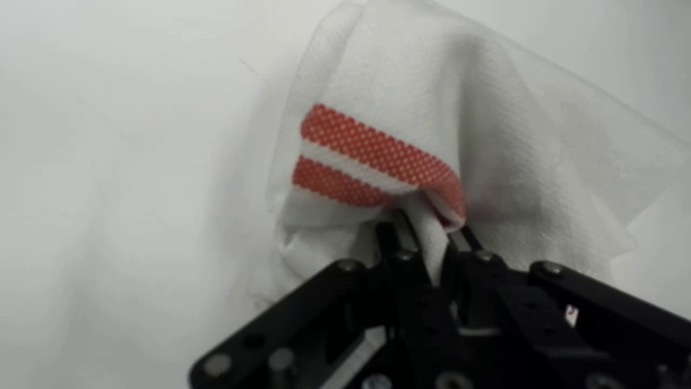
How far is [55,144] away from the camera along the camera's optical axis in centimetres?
19.5

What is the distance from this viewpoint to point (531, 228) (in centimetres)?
15.9

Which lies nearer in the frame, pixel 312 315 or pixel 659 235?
pixel 312 315

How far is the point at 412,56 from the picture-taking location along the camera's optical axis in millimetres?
141

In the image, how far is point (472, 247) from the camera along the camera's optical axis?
0.462 feet

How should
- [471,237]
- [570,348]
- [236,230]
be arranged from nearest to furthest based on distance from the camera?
[570,348], [471,237], [236,230]

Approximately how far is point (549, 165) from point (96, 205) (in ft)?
0.663

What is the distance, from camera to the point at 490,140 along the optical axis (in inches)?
6.14

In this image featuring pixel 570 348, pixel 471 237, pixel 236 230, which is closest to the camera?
pixel 570 348

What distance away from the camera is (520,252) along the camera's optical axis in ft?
0.529

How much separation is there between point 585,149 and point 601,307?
8.4cm

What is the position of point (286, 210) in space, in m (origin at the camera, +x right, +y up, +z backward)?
(-0.024, -0.006, -0.159)

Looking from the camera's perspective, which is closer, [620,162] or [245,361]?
[245,361]

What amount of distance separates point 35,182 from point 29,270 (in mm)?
43

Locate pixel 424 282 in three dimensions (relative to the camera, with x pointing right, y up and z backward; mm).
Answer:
(22, -24, -112)

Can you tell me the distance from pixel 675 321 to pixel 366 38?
12.3cm

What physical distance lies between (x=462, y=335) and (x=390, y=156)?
6.5cm

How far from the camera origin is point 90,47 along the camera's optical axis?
0.653 ft

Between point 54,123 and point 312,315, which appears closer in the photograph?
point 312,315

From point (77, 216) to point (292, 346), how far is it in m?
0.154

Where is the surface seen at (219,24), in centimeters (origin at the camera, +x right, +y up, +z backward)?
(-6.3, 8.6, -19.7)

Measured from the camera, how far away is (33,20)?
202 mm

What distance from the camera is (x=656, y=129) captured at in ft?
0.521
